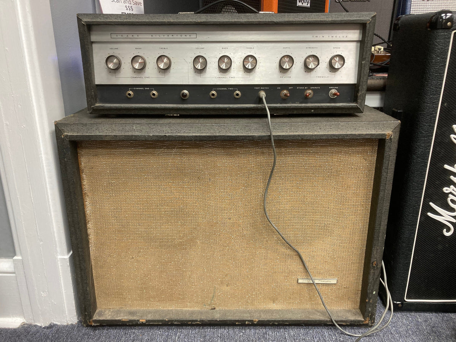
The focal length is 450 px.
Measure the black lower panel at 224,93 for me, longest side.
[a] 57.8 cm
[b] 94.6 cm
a
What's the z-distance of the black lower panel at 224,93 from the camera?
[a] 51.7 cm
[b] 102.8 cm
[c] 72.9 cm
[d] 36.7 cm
b
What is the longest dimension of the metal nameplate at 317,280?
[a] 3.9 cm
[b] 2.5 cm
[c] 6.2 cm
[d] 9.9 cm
d
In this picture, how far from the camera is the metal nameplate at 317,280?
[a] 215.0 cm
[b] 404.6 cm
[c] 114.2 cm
c
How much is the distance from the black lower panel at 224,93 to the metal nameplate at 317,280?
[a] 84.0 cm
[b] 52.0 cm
b
